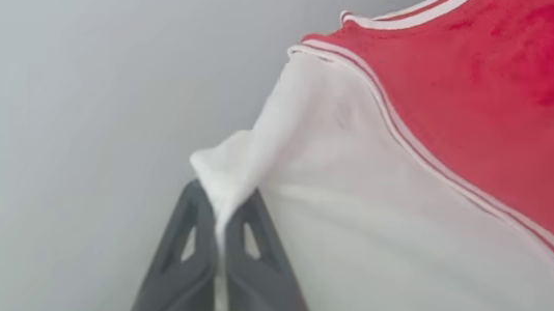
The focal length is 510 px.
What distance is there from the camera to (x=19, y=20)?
1.291 feet

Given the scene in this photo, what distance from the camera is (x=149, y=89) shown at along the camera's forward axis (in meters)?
0.499

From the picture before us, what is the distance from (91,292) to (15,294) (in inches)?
3.48

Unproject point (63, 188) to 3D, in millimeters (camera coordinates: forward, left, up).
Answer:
(502, 218, -33)

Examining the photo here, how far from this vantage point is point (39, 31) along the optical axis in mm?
408

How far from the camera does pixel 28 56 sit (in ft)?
1.357

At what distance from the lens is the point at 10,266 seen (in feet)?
1.684

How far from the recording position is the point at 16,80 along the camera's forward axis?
0.418 meters

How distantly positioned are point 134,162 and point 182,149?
0.186ft

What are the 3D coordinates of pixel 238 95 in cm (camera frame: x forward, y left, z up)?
(56.9, 4.5, 6.8)

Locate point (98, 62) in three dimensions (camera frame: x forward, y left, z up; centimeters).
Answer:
(45.3, 16.5, 8.6)

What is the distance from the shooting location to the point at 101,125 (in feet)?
1.602

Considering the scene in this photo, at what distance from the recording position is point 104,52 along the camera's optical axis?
17.73 inches

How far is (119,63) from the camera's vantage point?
466 mm
